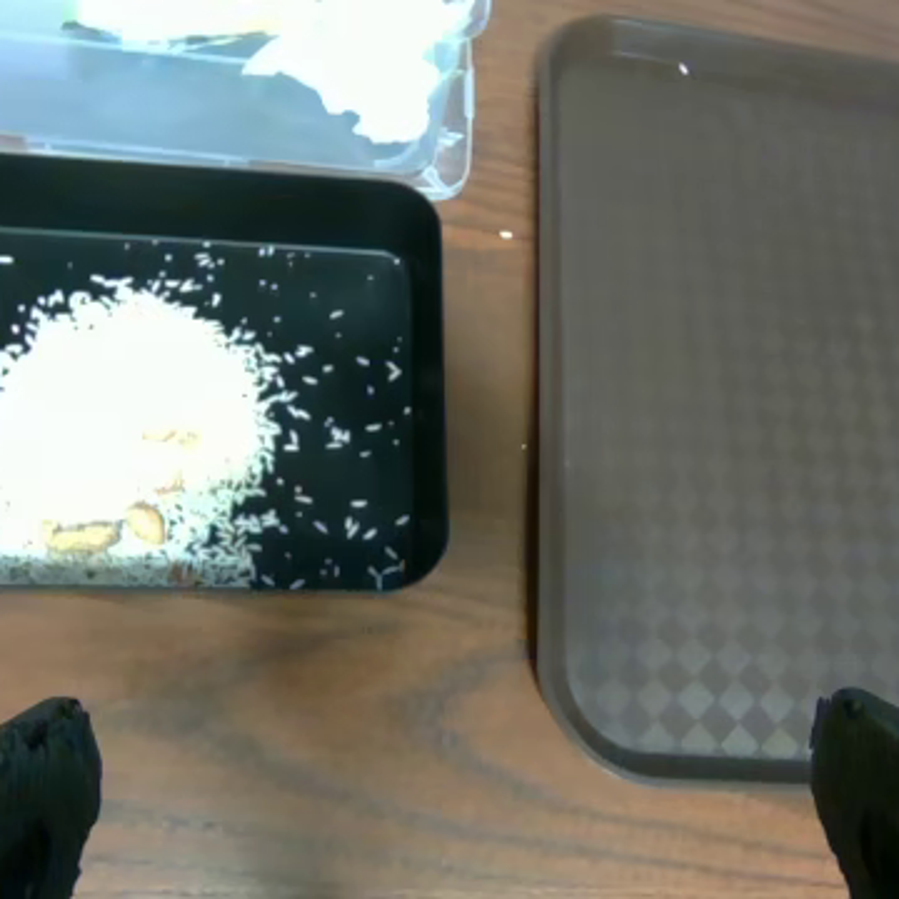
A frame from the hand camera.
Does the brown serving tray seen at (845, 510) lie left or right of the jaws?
right

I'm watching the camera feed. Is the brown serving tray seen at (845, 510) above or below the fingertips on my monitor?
above

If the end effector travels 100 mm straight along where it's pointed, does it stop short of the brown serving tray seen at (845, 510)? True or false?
true

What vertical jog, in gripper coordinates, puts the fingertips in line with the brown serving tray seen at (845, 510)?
down: 119 mm

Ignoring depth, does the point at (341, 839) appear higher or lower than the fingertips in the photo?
lower

